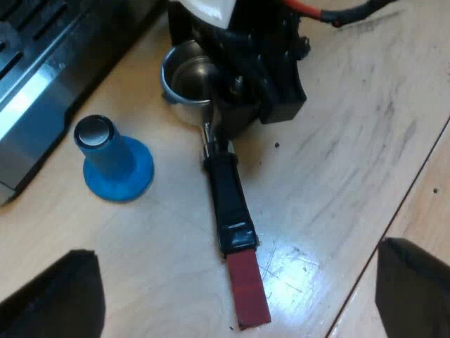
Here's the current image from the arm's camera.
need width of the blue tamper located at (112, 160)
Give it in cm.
Approximately 4.7 cm.

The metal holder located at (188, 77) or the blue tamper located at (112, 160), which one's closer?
The blue tamper.

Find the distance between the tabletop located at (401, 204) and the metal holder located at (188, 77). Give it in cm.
Approximately 18.5 cm.

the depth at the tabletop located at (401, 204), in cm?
Approximately 31.3 cm.

